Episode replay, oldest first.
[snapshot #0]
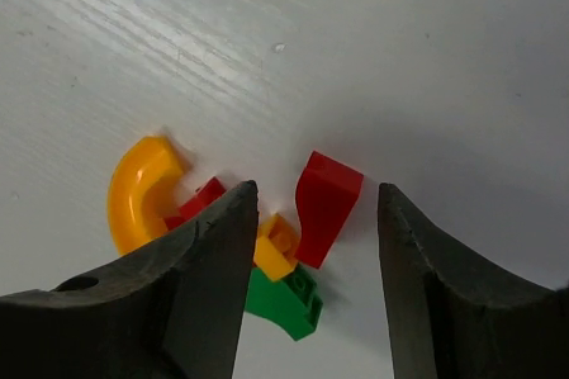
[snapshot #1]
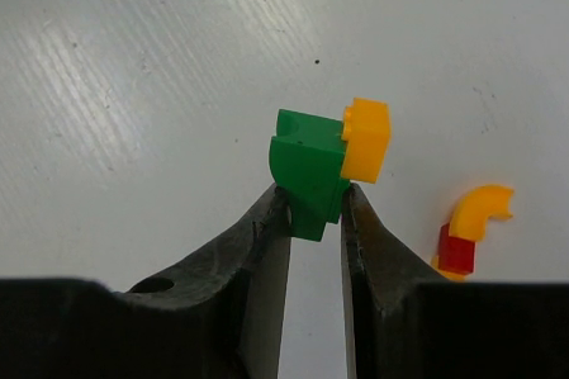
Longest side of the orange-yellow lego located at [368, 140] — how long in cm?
Approximately 2.2 centimetres.
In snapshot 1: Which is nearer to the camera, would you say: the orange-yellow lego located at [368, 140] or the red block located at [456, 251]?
I'd say the orange-yellow lego.
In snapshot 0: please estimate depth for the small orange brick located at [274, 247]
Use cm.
16.4 centimetres from the camera.
